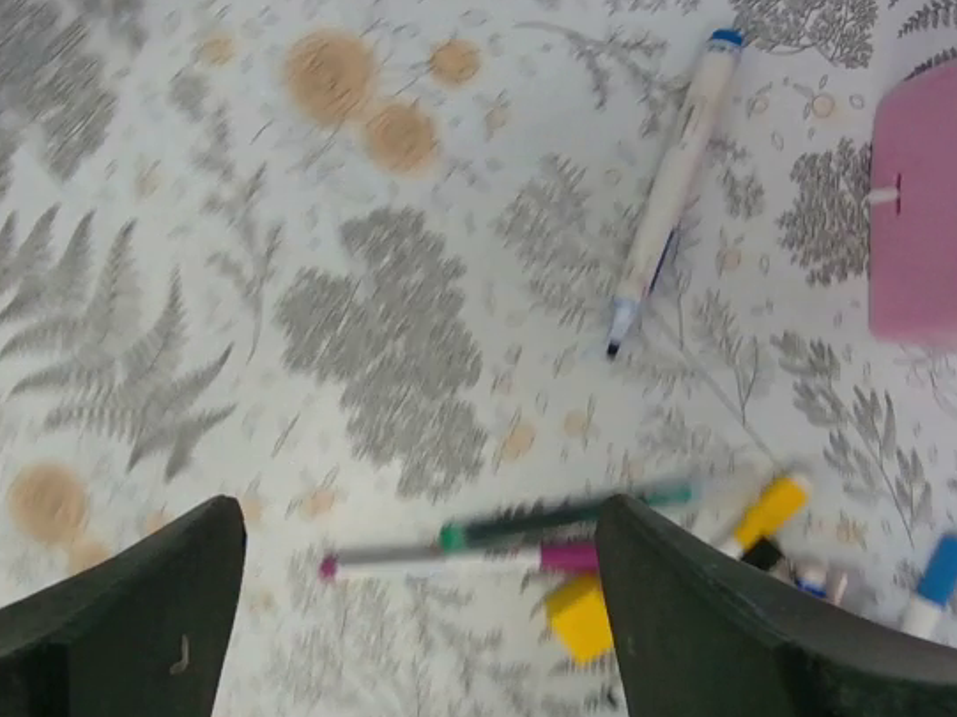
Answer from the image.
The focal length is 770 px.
Input: With respect to the gripper, is the green pen at (464, 535) located on the left or on the right?
Output: Right
Input: how much further forward from fingertips to the stubby blue cap at (954, 549)
[m]
Output: About 0.084 meters
Input: Operator question: is the stubby blue cap at (954, 549) to the gripper's left in this view? (yes/no)
Output: No
Input: How far is the green pen at (464, 535) from where the picture was taken, in m?
Output: About 0.346 meters
Input: How far away from the fingertips is the yellow cube at (574, 602), in m?
Output: About 0.199 meters
